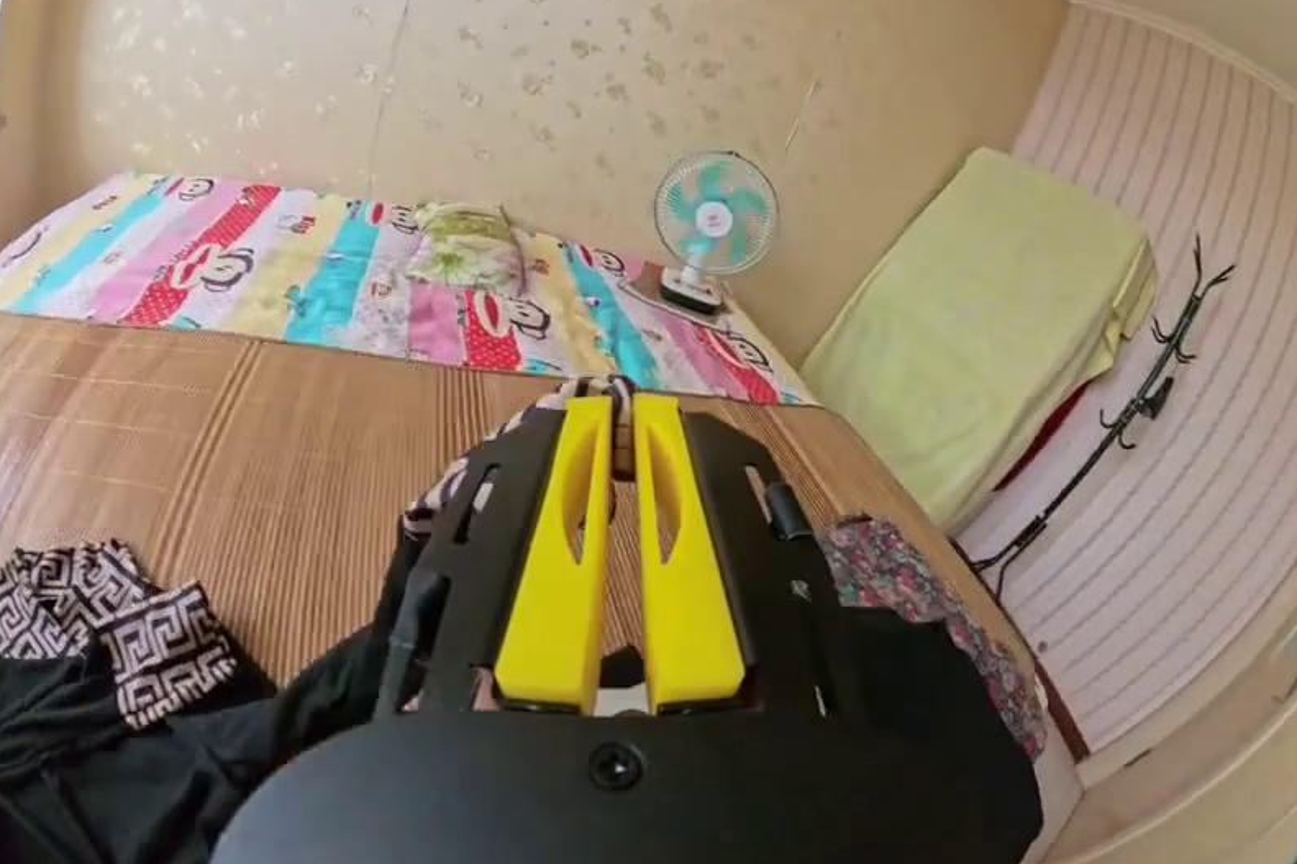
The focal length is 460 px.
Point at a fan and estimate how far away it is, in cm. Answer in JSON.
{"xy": [715, 213], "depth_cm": 120.2}
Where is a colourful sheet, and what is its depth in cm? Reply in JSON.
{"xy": [273, 263], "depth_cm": 74.4}
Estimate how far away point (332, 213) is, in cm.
98.1
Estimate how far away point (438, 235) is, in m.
1.016
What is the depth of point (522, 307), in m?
0.972
